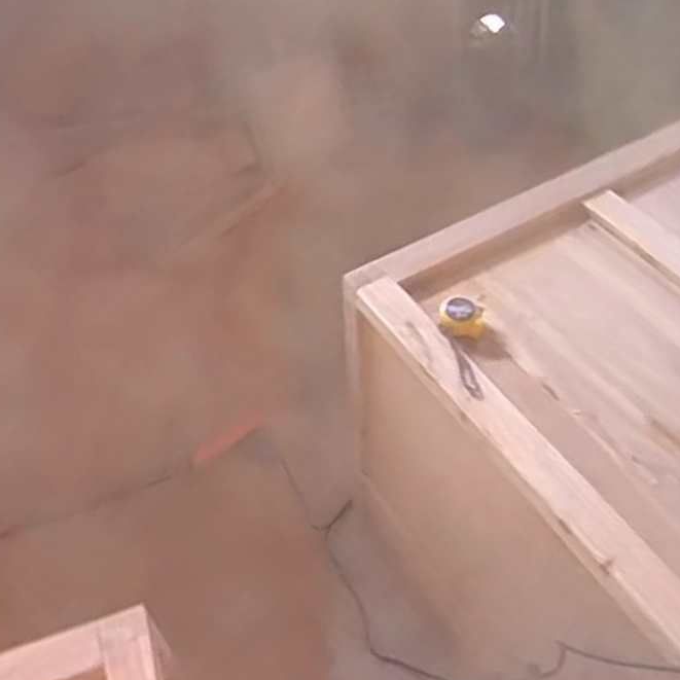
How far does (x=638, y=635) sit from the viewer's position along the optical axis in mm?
858

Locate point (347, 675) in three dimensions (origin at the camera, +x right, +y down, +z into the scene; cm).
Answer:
(1.4, 64.6, 150.6)

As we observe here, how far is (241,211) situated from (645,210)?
1.432 metres

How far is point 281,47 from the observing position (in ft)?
7.459

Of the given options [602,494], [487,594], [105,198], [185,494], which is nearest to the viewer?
[602,494]

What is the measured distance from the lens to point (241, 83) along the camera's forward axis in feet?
7.775

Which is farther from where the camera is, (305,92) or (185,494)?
(305,92)

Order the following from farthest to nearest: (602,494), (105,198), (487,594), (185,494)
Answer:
(105,198) → (185,494) → (487,594) → (602,494)

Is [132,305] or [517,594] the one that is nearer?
[517,594]

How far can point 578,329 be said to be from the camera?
112.2 cm

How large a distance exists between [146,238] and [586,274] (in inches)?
58.76

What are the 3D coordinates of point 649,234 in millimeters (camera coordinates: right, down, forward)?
(465, -159, 1217)

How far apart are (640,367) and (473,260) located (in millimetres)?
290

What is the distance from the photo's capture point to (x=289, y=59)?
230.7 centimetres

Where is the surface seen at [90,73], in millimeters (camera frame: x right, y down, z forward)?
(-713, -759, 2258)

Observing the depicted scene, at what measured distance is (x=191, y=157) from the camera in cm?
232.5

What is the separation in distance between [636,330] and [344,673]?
2.831ft

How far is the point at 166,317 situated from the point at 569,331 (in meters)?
1.501

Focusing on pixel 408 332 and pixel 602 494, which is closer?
pixel 602 494

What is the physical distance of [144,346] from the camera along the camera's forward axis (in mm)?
2332

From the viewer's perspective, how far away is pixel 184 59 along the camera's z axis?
92.89 inches

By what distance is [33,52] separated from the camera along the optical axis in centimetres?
212.0

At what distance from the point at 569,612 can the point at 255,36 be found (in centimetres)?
185.1
